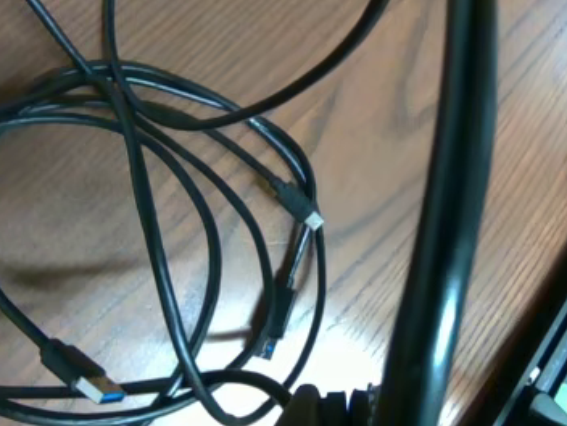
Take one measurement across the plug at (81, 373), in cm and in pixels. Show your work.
True size ≈ 3.8 cm
Endpoints: (45, 345), (116, 401)
Size in pixels = √((116 - 45)² + (401 - 345)²) = 90 px
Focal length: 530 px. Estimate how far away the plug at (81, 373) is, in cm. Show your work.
Depth = focal length × true size / size in pixels = 530 × 3.8 / 90 = 22.4 cm
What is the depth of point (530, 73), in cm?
37.1
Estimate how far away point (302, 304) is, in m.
0.293
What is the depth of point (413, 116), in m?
0.327
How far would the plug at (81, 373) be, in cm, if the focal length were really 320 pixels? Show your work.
Depth = focal length × true size / size in pixels = 320 × 3.8 / 90 = 13.5 cm
